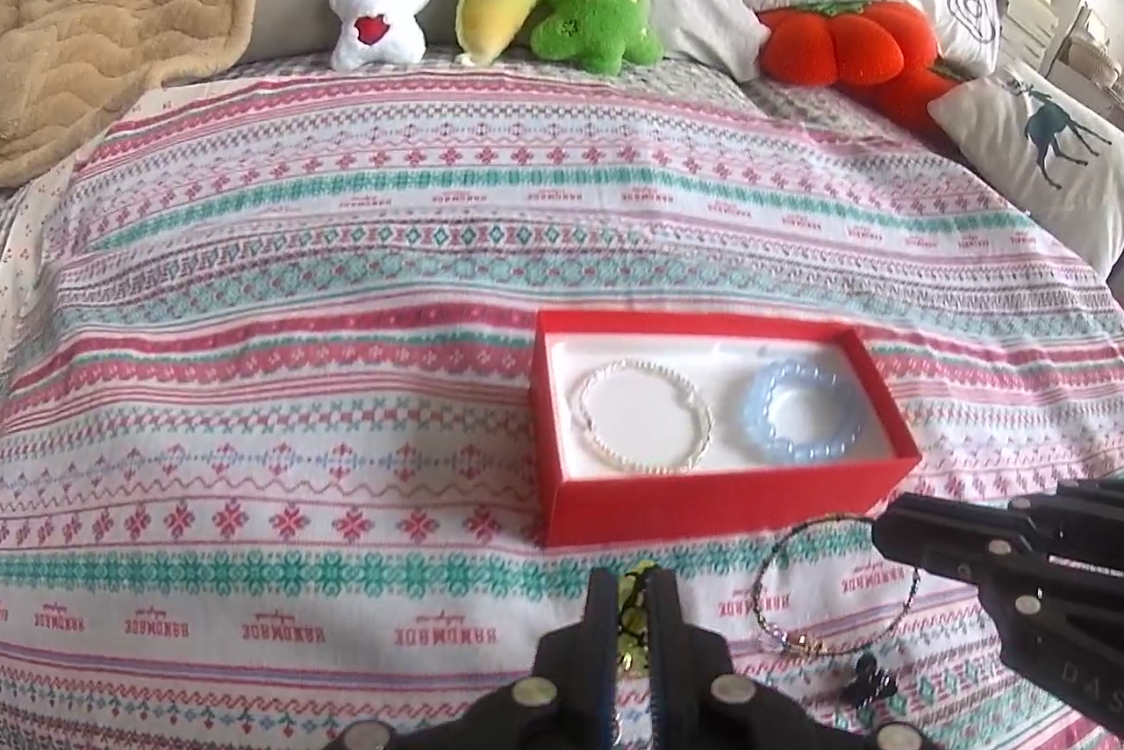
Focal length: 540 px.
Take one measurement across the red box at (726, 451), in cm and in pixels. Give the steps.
Real size ≈ 10.7 cm
Edges: (721, 315), (729, 533)
Size in pixels = √((729 − 721)² + (533 − 315)²) = 218 px
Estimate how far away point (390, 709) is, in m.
0.17
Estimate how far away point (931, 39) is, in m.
0.58
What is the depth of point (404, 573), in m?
0.20
